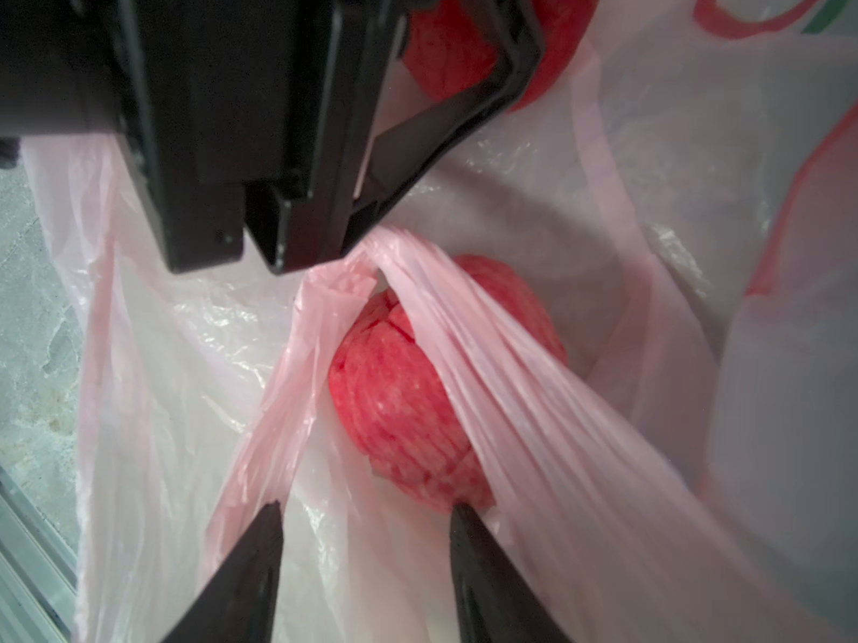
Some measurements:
- remaining end effector advance to the apple at <399, 399> in cm?
- Estimated 2.7 cm.
- In image space from the wrist cam, does the gripper go up or down toward the apple at <399, 399>?
- Head up to aim at the apple at <399, 399>.
- Sideways distance, fingertips to the apple at <399, 399> in cm?
- Approximately 0.6 cm to the right.
